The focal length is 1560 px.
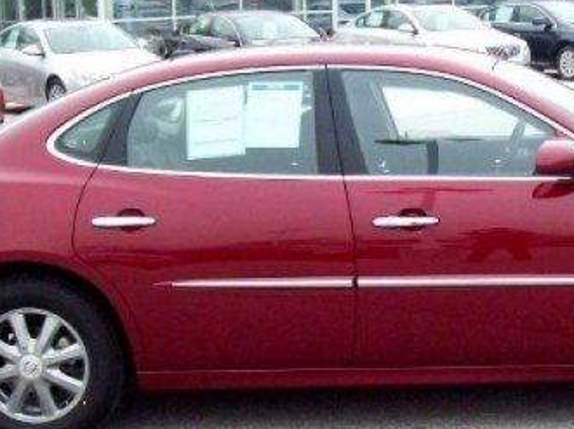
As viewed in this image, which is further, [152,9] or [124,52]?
[152,9]

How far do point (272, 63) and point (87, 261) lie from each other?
1.10 meters

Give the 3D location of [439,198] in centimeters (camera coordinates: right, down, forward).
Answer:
(59, -6, 606)

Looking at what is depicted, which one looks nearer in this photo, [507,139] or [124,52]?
[507,139]

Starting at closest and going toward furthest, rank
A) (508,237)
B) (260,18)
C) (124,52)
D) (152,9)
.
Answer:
(508,237) < (124,52) < (260,18) < (152,9)

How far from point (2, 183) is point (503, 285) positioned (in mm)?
2033

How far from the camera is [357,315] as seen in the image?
607cm

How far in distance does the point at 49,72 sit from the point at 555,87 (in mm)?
17548

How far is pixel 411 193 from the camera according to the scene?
239 inches

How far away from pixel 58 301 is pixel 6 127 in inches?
34.2

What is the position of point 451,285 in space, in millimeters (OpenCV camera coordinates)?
(638, 276, 6017)

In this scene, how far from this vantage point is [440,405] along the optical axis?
21.8 feet

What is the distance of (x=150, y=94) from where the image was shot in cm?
643

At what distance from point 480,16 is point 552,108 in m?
30.1

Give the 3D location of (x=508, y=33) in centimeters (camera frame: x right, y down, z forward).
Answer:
(457, -373, 3210)

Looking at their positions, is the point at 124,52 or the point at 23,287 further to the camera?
the point at 124,52

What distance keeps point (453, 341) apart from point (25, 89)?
18.9 m

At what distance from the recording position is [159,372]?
6.25 metres

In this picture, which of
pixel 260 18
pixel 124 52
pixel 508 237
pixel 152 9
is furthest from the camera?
pixel 152 9

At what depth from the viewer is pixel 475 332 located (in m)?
6.05

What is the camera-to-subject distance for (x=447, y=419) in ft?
21.0

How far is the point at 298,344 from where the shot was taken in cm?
614

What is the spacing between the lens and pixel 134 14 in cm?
3853
